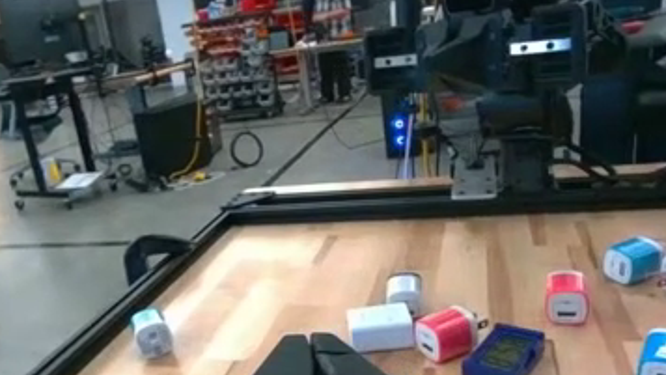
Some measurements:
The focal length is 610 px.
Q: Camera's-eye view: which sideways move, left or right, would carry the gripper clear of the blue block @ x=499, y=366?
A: Left.
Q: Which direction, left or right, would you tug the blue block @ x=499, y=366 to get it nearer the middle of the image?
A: Left.
